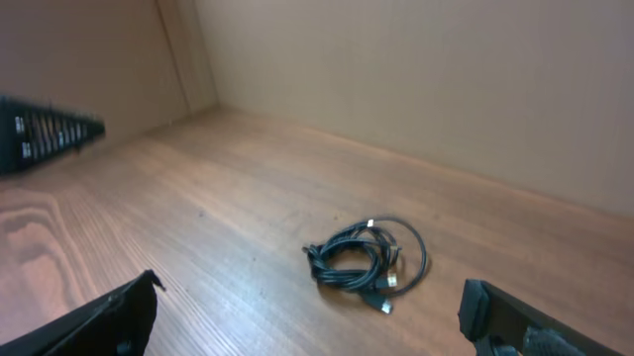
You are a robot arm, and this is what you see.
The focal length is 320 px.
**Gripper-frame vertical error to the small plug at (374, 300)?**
9.5 in down

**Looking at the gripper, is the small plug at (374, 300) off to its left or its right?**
right

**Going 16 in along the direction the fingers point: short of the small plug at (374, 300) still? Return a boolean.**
false

